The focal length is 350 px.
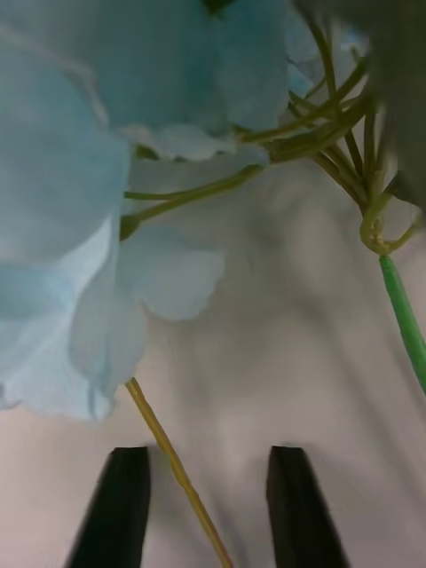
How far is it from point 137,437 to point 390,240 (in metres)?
0.100

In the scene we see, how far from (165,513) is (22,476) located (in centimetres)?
4.6

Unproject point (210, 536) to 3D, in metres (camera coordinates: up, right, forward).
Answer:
(-0.075, 0.000, 0.102)

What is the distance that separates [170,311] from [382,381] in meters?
0.068

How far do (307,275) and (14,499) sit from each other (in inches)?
4.51

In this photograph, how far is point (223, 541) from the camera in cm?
10.4

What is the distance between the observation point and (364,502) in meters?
0.103

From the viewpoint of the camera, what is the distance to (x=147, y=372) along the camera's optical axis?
108mm

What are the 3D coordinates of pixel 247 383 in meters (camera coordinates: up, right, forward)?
(-0.031, 0.011, 0.107)

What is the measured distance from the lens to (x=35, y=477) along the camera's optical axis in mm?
107

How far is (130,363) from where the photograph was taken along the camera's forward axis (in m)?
0.106

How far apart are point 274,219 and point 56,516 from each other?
0.114 m

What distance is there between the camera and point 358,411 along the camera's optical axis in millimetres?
105

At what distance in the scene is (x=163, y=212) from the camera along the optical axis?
0.108 metres

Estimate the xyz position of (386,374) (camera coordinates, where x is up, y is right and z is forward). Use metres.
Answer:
(-0.028, 0.054, 0.106)

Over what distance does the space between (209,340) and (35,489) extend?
71 millimetres

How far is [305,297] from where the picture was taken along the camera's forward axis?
0.356ft

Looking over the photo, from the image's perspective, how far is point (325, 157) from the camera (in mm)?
107
